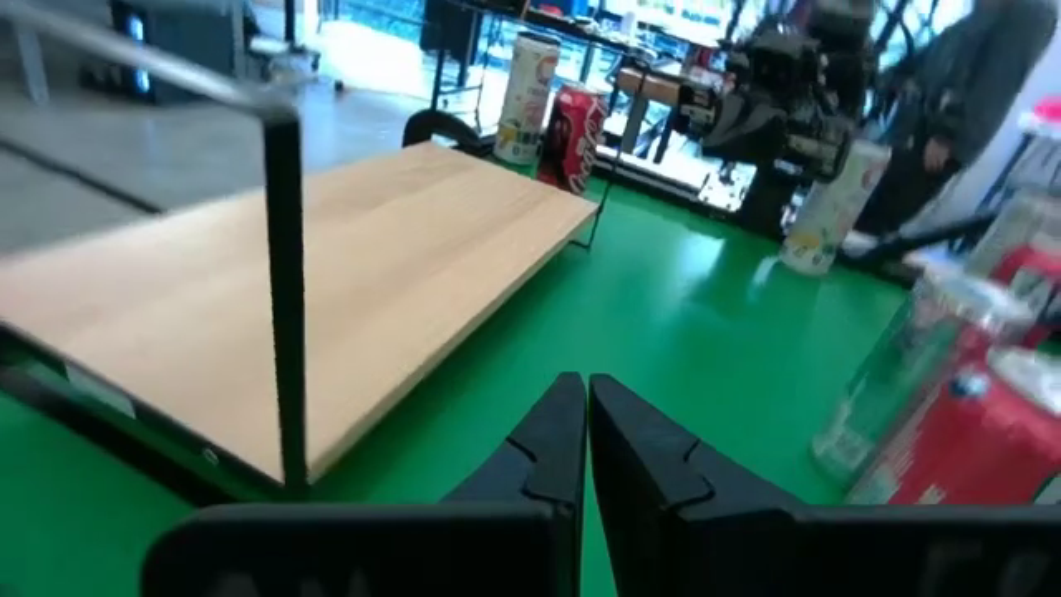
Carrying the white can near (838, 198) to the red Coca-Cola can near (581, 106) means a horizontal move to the left in the frame.
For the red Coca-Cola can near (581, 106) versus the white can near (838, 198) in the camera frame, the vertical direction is up.
